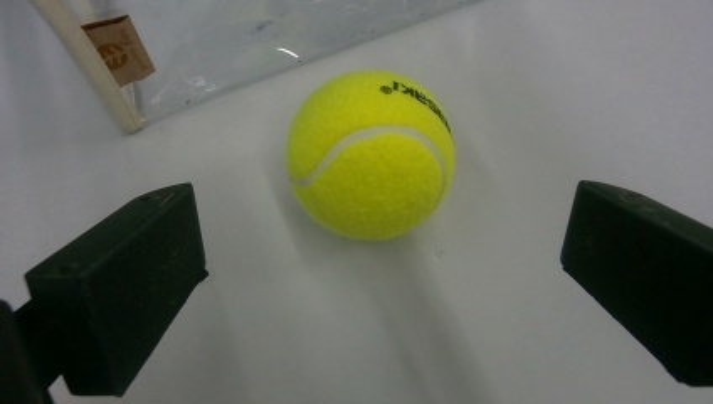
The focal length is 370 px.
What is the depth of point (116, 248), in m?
0.062
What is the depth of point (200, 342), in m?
0.153
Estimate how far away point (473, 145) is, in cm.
18.8
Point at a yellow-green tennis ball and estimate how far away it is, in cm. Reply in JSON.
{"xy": [370, 140], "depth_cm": 11.8}
